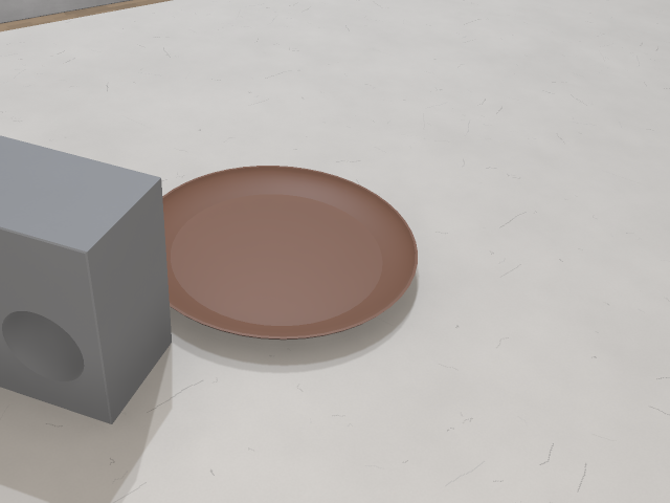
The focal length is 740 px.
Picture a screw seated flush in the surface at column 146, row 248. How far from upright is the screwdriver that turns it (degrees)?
90
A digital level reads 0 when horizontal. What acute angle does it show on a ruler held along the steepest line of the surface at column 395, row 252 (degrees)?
23
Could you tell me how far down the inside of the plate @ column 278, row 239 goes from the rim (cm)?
0.8
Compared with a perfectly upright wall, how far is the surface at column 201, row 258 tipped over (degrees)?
90
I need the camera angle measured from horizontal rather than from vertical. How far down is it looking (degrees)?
38
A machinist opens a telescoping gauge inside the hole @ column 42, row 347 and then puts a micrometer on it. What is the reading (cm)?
3.3
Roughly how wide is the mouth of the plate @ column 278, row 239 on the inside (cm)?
13.4
